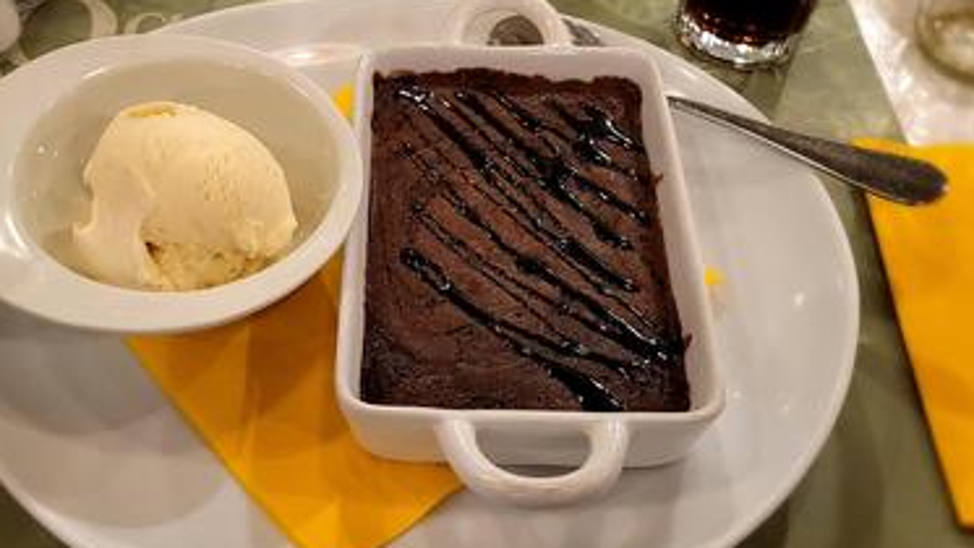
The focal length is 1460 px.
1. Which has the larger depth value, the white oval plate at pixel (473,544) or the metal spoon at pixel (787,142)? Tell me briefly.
Farther: the metal spoon
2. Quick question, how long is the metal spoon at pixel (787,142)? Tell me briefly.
around 177 mm
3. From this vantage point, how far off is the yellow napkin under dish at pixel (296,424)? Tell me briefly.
Close to 476 mm.
